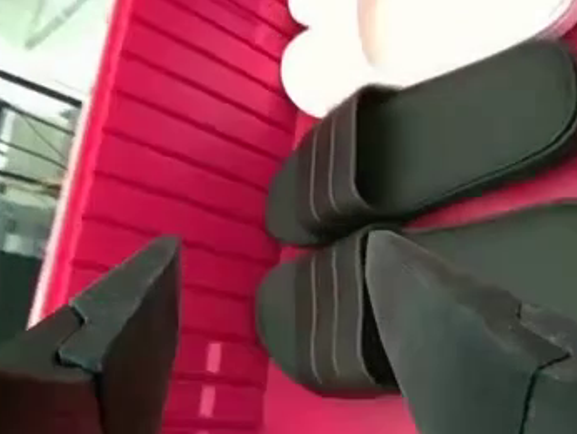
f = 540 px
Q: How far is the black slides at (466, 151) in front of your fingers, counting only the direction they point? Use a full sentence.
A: Along the tool axis, the black slides at (466, 151) sit beyond the tool tip by 0.232 meters.
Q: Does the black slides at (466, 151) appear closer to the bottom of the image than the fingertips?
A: No.
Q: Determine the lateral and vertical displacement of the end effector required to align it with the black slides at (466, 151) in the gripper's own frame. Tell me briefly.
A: It's 0.148 meters to the right and 0.060 meters down.
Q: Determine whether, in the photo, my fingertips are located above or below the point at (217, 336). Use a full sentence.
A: The fingertips appear above the point at (217, 336) in the photo.
